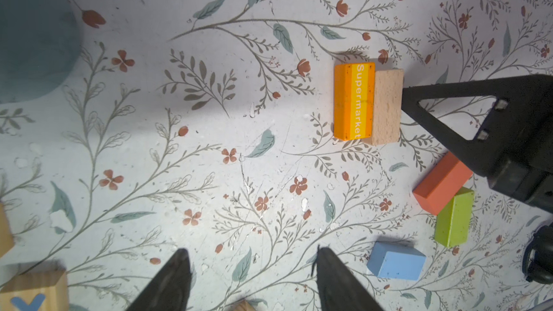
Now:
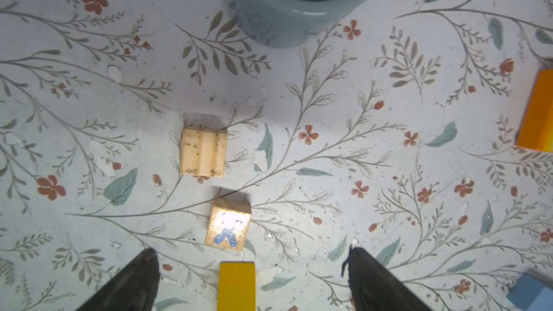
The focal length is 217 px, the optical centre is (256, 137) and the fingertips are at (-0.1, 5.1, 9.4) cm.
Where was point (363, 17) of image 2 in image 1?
[131, 45]
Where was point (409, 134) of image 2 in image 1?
[226, 152]
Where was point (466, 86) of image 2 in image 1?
[270, 93]
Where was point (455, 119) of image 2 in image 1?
[269, 126]
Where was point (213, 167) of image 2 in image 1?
out of view
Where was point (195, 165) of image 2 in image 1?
out of view
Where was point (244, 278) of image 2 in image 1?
out of view
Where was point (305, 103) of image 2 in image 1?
[94, 148]
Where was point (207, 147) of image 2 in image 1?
out of view
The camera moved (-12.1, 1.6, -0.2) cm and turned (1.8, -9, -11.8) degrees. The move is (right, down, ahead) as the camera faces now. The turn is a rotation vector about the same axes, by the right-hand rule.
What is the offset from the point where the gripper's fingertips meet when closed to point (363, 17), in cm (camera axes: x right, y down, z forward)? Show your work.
Match in image 1: (131, 45)
Lens distortion: small
Corrected for the turn = (131, 45) rotated by (-1.8, 9, 11.8) degrees = (193, 40)
Shift in x = 193 - 363 = -170 px
Pixels from centre = 193 - 256 = -63 px
Depth = (focal length * move right - pixels from centre * move ahead) / shift = (217 * (-12.1) - (-63) * (-0.2)) / (-170) = (-2625.7 - 12.6) / (-170) = -2638.3 / (-170) = 15.5 cm
Right of the camera ~ 7.7 cm
Down from the camera ~ -8.1 cm
From the fingertips = (right, down, depth) - fingertips = (7.7, -8.1, 15.5) - (-0.1, 5.1, 9.4) = (7.8, -13.2, 6.1) cm
Is that point where the fingertips would close? no
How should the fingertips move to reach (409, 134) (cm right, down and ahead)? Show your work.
Match in image 1: (226, 152)
Lens distortion: small
Corrected for the turn = (226, 152) rotated by (-1.8, 9, 11.8) degrees = (257, 156)
Shift in x = 257 - 409 = -152 px
Pixels from centre = 257 - 256 = 1 px
Depth = (focal length * move right - pixels from centre * move ahead) / shift = (217 * (-12.1) - 1 * (-0.2)) / (-152) = (-2625.7 - (-0.2)) / (-152) = -2625.5 / (-152) = 17.3 cm
Right of the camera = (x - centre x) * depth / focal length = (409 - 256) * 17.3 / 217 = 12.2 cm
Down from the camera = (y - centre y) * depth / focal length = (134 - 137) * 17.3 / 217 = -0.2 cm
From the fingertips = (right, down, depth) - fingertips = (12.2, -0.2, 17.3) - (-0.1, 5.1, 9.4) = (12.3, -5.3, 7.9) cm
Is that point where the fingertips would close? no
